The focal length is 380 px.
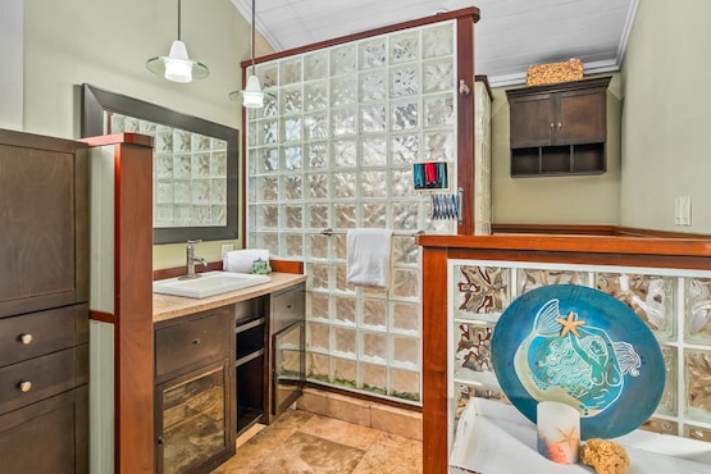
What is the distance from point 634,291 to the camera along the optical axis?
3.03 ft

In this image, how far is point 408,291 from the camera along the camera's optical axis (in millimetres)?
2248

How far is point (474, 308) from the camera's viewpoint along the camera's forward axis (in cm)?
104

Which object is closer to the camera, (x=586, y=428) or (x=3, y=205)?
(x=586, y=428)

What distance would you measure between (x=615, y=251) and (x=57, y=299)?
5.32 feet

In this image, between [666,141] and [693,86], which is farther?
[666,141]

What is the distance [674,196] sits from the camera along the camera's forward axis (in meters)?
1.71

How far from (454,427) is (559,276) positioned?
1.58 feet

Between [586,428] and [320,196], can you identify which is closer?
[586,428]

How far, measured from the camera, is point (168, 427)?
154 cm

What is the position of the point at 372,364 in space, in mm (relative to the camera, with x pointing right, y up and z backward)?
(97, -786, -2349)

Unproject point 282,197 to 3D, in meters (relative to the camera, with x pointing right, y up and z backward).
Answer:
(-0.50, 0.26, -2.57)

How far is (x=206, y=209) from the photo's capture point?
2.38 meters

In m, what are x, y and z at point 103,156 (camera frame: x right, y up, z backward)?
(-0.89, 0.28, -1.30)

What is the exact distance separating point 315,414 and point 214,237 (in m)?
1.32

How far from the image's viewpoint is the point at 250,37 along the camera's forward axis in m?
2.73

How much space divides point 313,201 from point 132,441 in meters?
1.59

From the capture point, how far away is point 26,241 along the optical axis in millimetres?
1139

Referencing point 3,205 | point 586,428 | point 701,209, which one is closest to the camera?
point 586,428

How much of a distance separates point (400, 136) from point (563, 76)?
1.79 metres

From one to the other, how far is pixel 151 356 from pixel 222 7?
225cm

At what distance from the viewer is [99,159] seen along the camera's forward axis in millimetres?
1309

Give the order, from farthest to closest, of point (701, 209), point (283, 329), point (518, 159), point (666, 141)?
point (518, 159) → point (283, 329) → point (666, 141) → point (701, 209)
